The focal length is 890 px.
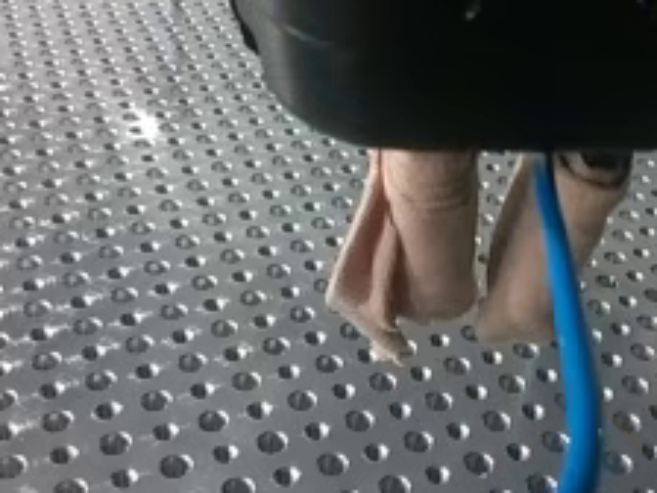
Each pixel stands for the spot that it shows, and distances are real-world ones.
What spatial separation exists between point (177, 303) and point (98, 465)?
0.252ft

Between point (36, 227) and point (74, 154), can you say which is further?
point (74, 154)

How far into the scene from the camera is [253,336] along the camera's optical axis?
0.315m

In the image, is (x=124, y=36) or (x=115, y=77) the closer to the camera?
(x=115, y=77)

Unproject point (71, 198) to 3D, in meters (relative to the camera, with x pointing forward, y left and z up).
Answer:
(0.383, 0.105, 0.020)

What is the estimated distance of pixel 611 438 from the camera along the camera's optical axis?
28.1 cm

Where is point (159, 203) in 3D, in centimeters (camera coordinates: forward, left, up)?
(38.3, 7.0, 1.8)

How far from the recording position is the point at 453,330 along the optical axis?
0.323 metres

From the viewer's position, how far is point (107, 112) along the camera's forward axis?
45.1 cm

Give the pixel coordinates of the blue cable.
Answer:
(579, 412)

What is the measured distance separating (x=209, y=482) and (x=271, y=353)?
0.062 meters

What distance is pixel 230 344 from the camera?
31.1cm

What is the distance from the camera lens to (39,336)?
0.313 m

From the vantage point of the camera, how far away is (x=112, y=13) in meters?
0.567

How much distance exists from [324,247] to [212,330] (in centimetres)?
6.7

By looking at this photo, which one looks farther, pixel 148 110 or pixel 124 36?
pixel 124 36

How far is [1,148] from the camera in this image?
0.414 m

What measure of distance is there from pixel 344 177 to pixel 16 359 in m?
0.170
